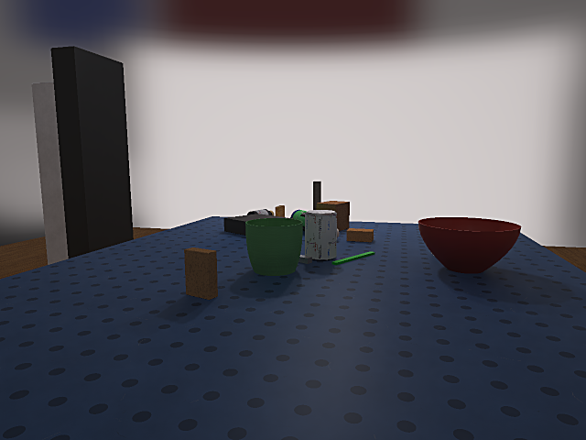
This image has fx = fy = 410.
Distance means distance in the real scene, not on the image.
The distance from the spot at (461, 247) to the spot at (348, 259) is 24.8 cm.
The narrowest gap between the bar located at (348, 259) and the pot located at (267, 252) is 8.4 cm.
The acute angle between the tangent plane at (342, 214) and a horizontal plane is 90°.
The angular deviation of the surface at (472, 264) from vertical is 42°.
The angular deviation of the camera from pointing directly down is 82°.
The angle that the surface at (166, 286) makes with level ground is 0°.
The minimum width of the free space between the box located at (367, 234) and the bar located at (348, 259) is 14.1 cm.
